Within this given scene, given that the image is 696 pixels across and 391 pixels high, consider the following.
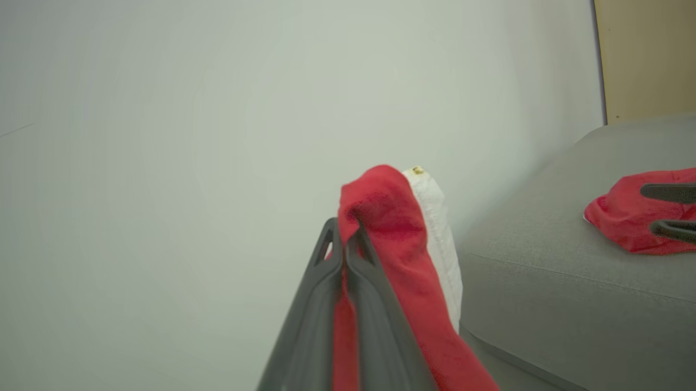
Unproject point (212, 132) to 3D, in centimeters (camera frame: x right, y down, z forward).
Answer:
(-27.2, -14.9, 52.0)

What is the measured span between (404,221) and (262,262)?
54.5 centimetres

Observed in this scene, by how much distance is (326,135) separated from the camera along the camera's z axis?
63.6cm

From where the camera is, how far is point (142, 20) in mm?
443

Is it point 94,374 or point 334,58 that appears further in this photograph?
point 334,58

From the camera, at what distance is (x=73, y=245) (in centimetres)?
43.2

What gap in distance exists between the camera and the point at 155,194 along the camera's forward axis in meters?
0.49

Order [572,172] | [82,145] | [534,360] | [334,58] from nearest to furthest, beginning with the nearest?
[82,145] → [534,360] → [334,58] → [572,172]

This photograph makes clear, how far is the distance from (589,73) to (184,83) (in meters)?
1.80

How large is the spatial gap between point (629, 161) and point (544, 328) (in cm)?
53.0

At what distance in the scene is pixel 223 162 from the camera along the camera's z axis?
536 mm

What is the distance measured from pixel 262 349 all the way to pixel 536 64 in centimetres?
140.8

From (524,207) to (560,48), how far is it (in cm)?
102.5

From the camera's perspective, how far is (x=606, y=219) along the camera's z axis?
41.9 centimetres

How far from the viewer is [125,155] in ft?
1.50

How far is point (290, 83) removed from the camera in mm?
582

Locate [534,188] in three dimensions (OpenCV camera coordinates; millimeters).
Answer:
(524, -53, 727)

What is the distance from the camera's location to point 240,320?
22.52 inches

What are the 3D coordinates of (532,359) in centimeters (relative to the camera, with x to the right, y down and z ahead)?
(37.8, 31.5, 52.0)

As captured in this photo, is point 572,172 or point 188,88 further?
point 572,172

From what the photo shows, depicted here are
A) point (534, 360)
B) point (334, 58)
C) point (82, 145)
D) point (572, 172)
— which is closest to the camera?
point (82, 145)

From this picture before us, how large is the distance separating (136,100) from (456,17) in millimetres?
885
